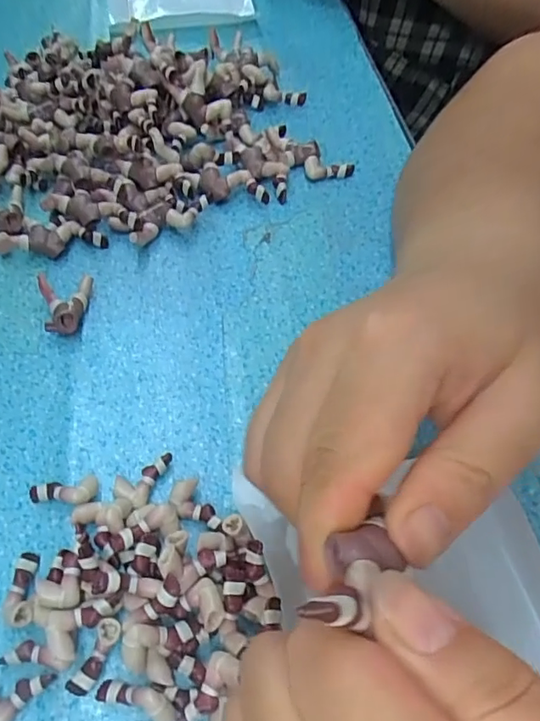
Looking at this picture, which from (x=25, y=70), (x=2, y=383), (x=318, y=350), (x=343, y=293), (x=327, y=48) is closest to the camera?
(x=318, y=350)

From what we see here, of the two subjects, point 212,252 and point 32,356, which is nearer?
point 32,356

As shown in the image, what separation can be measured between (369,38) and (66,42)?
0.278 meters

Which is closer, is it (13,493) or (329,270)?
(13,493)

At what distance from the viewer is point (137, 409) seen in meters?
0.238

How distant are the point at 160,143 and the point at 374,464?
0.850 ft

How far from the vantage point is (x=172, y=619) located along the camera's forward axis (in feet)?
0.583

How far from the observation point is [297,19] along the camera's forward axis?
46.1cm

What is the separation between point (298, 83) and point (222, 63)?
5.6 centimetres

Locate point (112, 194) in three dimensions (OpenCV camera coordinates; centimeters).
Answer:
(-9.4, -9.5, 30.3)

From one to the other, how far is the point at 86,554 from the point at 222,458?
74 millimetres

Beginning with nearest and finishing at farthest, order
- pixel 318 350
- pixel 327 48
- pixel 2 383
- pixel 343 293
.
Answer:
pixel 318 350 < pixel 2 383 < pixel 343 293 < pixel 327 48

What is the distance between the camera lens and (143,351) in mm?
257

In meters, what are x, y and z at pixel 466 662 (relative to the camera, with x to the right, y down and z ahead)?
(0.036, 0.058, 0.103)

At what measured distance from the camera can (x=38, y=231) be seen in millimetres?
283

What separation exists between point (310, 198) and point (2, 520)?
0.251 metres

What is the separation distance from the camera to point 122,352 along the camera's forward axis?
256 millimetres

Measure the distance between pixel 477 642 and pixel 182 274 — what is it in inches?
9.00

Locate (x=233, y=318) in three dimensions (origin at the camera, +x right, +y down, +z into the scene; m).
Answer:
(-0.022, -0.020, 0.275)

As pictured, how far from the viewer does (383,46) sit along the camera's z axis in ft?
1.764

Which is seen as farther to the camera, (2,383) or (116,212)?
(116,212)

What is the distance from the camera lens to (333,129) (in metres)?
0.377

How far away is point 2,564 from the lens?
0.188 metres
